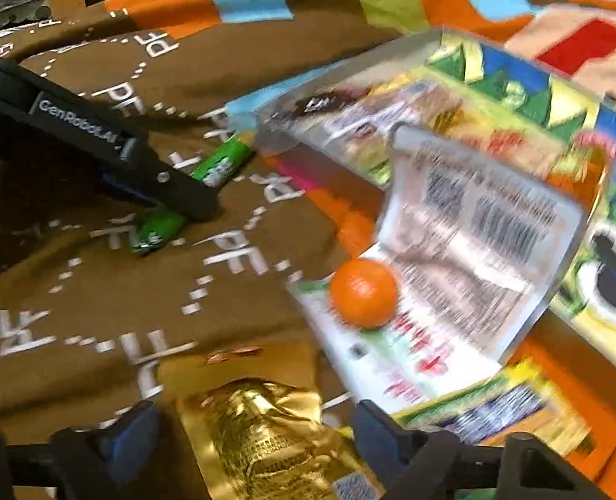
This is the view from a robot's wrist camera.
The nearer to the camera, of pixel (x=112, y=91) and pixel (x=586, y=120), is pixel (x=112, y=91).
Pixel (x=134, y=14) has a depth from the camera of 30.2 centimetres.
The 3D distance between pixel (x=524, y=149) and pixel (x=112, y=91) comes to 26.4 centimetres.
As the crow flies, pixel (x=460, y=36) to pixel (x=134, y=14) is 30.2 centimetres.
Pixel (x=175, y=185) and pixel (x=14, y=307) are 9.5 centimetres apart.
Seen from the camera, pixel (x=524, y=149) lies at a depth of 22.8 centimetres.
